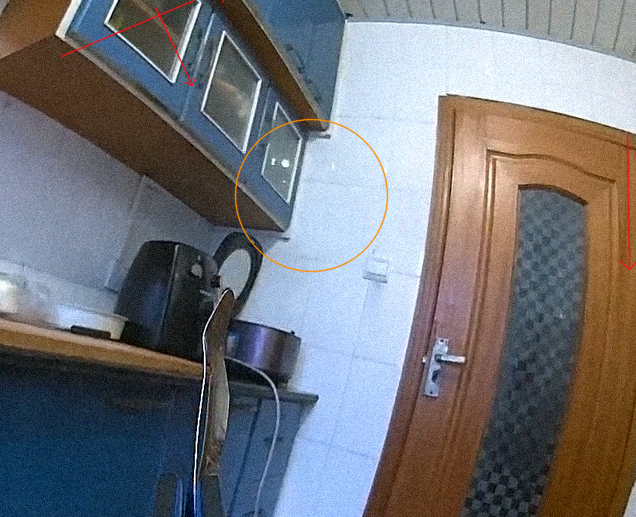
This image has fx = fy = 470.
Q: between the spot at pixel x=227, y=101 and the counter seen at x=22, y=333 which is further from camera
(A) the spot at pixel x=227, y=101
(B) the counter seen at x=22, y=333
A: (A)
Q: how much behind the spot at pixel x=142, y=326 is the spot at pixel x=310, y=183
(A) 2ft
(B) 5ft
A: (A)
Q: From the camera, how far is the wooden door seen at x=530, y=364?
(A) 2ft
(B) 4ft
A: (B)
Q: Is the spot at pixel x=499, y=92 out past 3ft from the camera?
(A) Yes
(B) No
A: (A)
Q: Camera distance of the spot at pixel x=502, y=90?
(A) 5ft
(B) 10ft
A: (A)
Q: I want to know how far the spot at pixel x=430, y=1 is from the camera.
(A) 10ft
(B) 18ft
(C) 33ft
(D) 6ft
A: (D)
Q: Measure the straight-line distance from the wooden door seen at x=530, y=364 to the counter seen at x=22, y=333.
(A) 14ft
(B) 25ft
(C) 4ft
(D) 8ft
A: (C)
